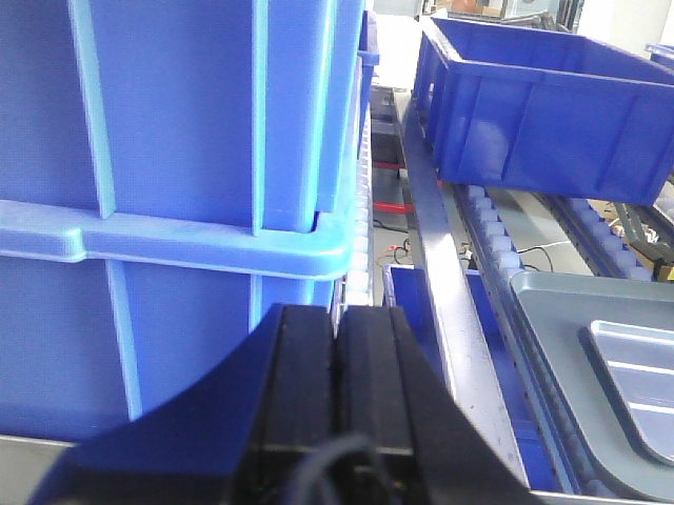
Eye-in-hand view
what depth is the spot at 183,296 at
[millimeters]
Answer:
261mm
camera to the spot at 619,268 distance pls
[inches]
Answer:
25.5in
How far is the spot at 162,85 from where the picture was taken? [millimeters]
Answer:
221mm
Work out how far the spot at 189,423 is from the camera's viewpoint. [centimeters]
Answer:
7.0cm
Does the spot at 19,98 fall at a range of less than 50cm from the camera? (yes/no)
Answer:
yes
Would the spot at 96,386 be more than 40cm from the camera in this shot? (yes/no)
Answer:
no
